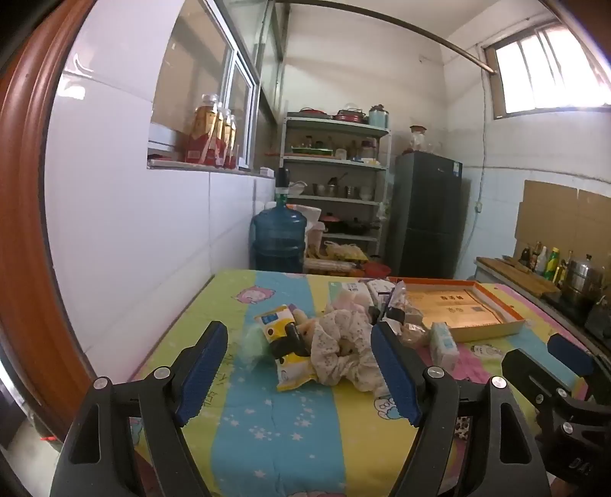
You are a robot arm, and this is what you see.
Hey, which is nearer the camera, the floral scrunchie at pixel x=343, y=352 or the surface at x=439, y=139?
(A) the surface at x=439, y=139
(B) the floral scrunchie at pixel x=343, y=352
B
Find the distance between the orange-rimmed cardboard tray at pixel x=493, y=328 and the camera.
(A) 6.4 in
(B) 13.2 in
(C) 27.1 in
B
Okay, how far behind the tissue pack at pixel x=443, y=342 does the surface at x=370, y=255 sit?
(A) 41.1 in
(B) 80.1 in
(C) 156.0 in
B
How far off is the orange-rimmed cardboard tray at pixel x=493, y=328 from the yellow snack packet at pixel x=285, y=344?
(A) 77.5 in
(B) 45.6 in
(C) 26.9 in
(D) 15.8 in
D
